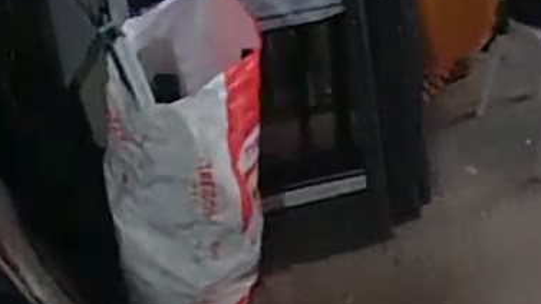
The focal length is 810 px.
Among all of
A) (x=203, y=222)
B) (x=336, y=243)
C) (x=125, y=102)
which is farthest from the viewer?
(x=336, y=243)

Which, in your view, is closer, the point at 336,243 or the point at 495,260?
the point at 495,260

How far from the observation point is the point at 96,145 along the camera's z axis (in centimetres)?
195.4

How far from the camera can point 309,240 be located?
7.536 ft

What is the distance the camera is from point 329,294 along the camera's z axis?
2.001 meters

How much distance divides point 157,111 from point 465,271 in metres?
1.058

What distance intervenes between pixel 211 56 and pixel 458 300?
34.31 inches

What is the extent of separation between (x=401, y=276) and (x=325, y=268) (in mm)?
190

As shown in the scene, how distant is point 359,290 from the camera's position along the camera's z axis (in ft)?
6.633

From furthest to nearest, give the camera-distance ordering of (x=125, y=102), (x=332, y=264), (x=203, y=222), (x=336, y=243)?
1. (x=336, y=243)
2. (x=332, y=264)
3. (x=203, y=222)
4. (x=125, y=102)

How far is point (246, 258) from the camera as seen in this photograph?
168.6cm

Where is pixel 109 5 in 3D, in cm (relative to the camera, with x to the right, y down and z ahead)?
(-52.9, -48.5, 264.2)

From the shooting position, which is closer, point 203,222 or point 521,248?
point 203,222

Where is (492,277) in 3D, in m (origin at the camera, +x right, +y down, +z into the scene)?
(0.555, 0.316, 2.097)

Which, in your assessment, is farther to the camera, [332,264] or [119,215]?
[332,264]

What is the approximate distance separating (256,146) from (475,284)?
786mm

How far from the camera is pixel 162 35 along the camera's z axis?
1.559 meters

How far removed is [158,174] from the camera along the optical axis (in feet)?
4.675

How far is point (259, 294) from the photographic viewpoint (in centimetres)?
195.3

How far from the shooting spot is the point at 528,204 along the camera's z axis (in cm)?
218.9

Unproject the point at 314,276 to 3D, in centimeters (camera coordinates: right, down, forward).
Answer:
(10.9, 30.8, 202.6)

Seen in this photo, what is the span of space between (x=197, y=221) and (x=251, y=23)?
0.484 m

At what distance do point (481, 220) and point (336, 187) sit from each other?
38.3 centimetres
